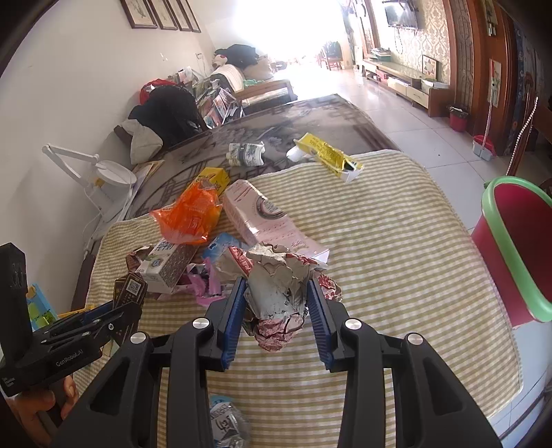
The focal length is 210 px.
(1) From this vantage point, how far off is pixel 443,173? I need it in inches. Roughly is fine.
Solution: 46 in
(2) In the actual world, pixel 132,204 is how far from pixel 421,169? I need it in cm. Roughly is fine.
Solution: 73 cm
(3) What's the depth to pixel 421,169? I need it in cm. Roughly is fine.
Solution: 30 cm
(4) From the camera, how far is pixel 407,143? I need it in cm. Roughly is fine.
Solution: 148 cm
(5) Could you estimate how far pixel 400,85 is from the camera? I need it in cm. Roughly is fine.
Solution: 191 cm
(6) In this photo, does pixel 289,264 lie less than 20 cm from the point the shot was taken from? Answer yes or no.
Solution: Yes
